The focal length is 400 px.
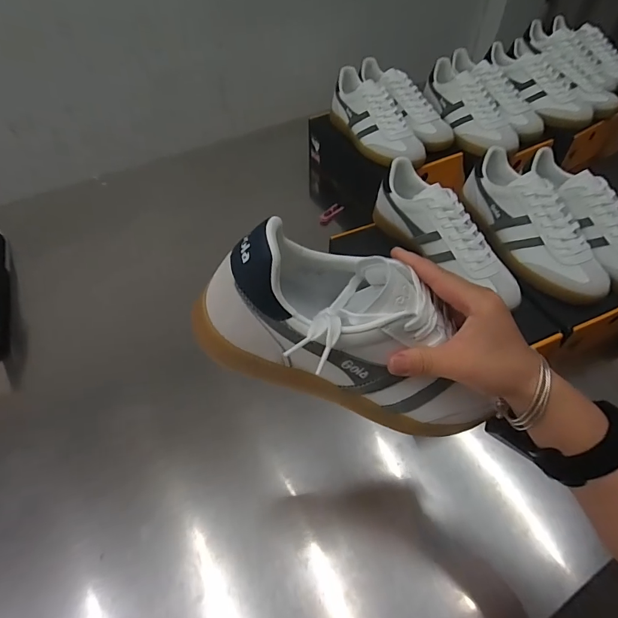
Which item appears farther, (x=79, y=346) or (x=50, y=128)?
(x=50, y=128)

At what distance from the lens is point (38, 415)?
0.743 metres

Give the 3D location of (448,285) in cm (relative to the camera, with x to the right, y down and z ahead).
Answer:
(9.7, -1.6, 28.0)

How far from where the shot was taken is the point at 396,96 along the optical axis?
33.59 inches

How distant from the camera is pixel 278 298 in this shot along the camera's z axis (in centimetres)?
24.1

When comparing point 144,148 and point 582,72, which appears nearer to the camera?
point 582,72

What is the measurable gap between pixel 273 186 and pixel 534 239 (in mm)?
1101

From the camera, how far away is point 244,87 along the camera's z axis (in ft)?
7.332

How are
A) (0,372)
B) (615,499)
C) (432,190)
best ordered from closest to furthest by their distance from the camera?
(615,499) → (432,190) → (0,372)

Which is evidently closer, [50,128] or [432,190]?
[432,190]

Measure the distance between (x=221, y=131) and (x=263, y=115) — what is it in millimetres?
291

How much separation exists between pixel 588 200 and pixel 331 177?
54.1cm

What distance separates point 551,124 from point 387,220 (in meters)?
0.555

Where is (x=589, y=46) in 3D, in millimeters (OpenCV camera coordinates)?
(731, -684, 1046)

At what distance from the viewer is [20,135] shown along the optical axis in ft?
6.404

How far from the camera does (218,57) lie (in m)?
2.087

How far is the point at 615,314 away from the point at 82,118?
2.473 m

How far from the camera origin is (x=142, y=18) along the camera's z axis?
6.454 feet

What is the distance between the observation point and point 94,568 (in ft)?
4.083

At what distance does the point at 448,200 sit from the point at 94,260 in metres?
0.635

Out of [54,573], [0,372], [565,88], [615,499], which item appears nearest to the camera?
[615,499]

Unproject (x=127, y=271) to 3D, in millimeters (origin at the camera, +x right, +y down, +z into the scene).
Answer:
(-354, -73, 782)

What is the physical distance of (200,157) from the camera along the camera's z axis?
1412mm
